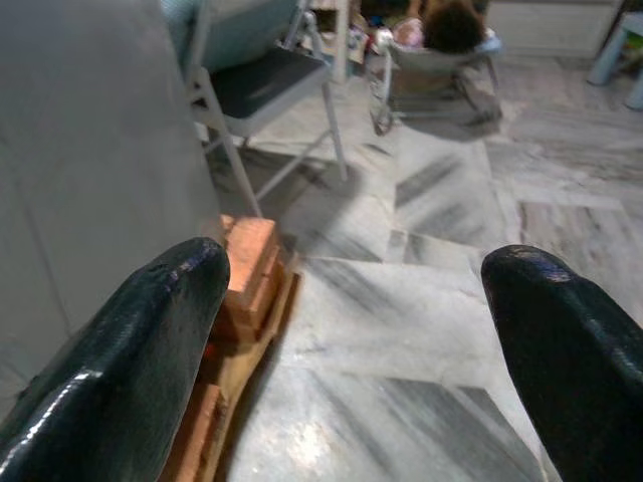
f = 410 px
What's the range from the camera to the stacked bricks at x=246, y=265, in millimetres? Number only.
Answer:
827
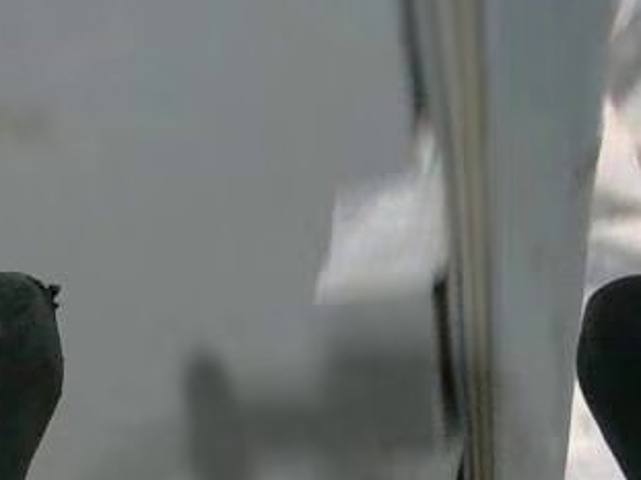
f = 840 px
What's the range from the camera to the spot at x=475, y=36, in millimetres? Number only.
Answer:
142
